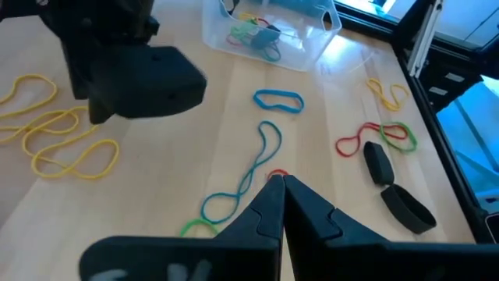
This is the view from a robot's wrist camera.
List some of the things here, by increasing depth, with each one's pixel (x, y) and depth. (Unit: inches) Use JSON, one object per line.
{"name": "green rubber band", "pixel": [199, 221], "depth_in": 8.9}
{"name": "yellow rubber band", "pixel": [38, 124], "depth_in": 9.4}
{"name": "blue rubber band", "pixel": [245, 183], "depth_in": 10.3}
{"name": "blue rubber band", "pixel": [259, 101], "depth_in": 13.1}
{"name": "green rubber band", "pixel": [245, 29], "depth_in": 13.6}
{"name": "red rubber band", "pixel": [372, 126], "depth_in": 14.7}
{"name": "yellow rubber band", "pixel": [373, 84], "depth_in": 17.4}
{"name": "yellow rubber band", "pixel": [243, 16], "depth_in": 17.6}
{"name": "clear plastic bin", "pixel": [292, 34], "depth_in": 18.0}

